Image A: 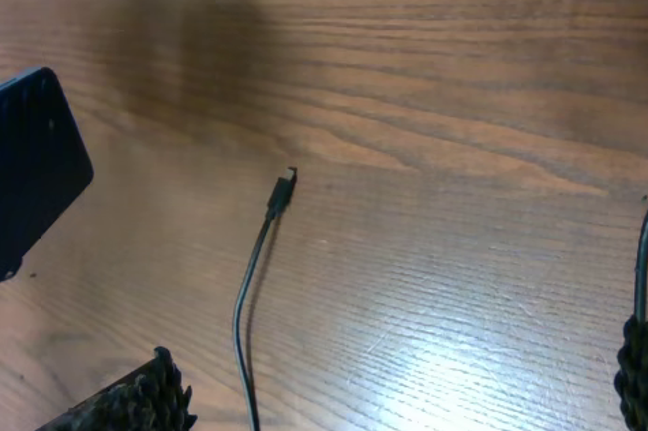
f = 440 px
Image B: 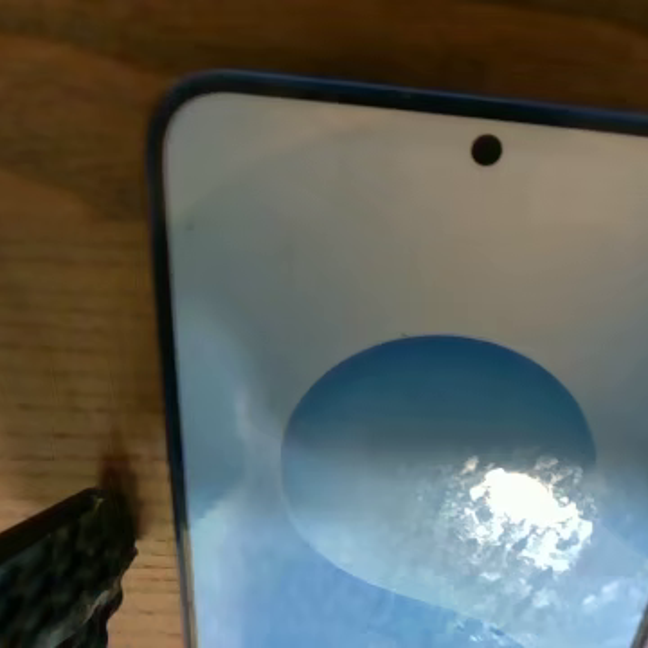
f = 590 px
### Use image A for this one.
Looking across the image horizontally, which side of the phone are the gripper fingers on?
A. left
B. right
B

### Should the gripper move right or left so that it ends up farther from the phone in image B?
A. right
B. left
B

